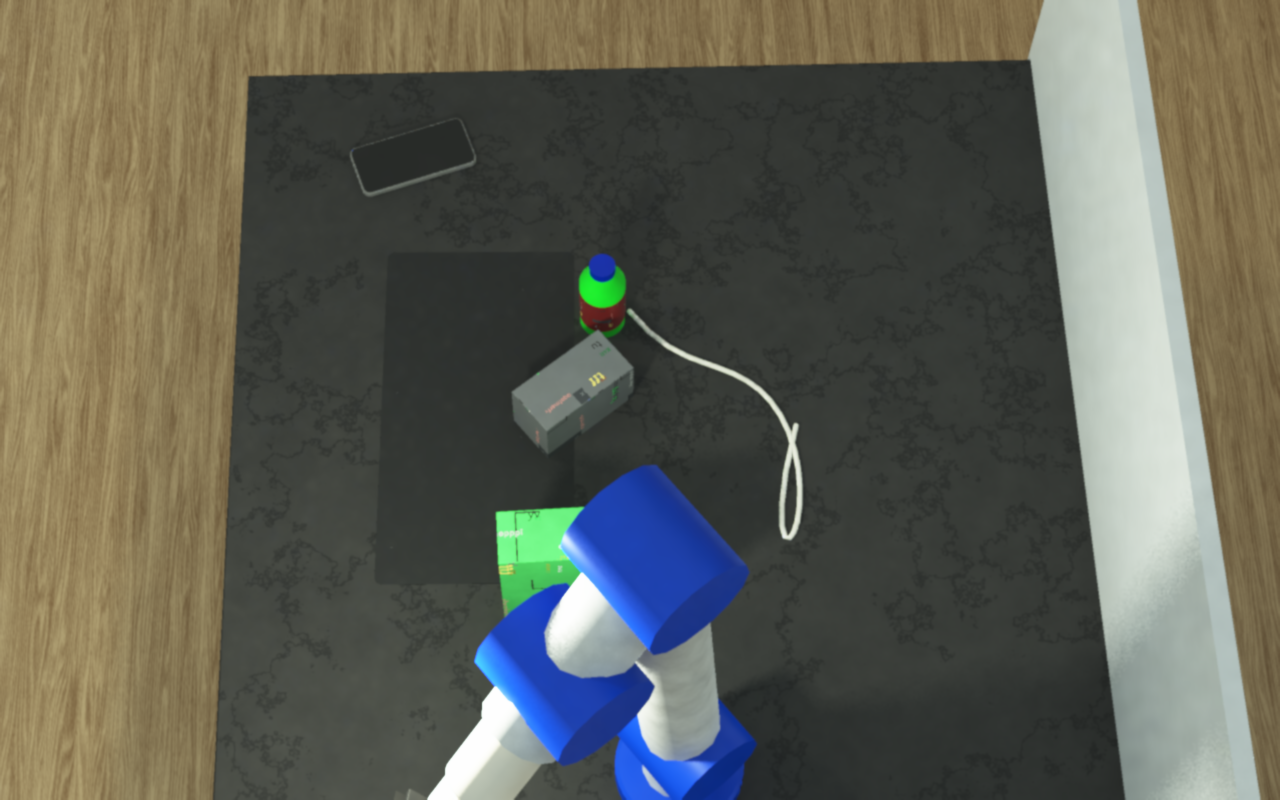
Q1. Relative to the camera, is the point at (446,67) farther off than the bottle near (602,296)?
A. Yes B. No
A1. A. Yes

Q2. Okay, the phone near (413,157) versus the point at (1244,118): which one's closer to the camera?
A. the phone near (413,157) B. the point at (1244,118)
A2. A. the phone near (413,157)

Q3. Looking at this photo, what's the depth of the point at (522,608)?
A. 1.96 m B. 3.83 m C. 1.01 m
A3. A. 1.96 m

